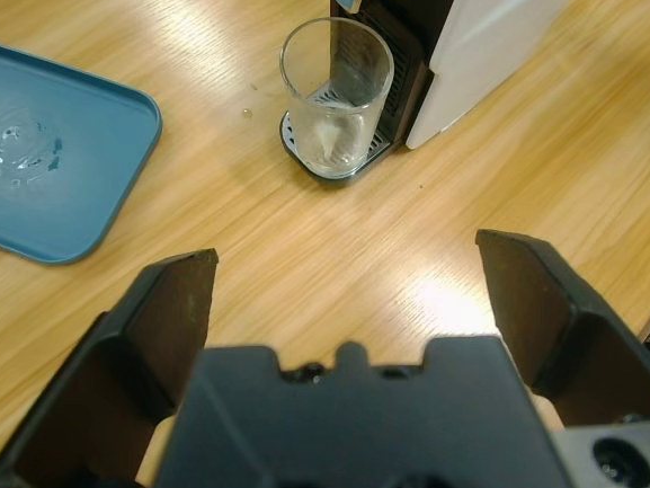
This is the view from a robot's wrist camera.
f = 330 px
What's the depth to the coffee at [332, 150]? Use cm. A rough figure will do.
26 cm
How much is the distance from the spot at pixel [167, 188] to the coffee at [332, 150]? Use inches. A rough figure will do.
6 in
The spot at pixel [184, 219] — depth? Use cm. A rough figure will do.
30 cm
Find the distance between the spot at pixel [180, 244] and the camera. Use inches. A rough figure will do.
12 in
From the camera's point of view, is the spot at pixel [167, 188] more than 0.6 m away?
no
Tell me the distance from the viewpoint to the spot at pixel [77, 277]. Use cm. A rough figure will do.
28 cm
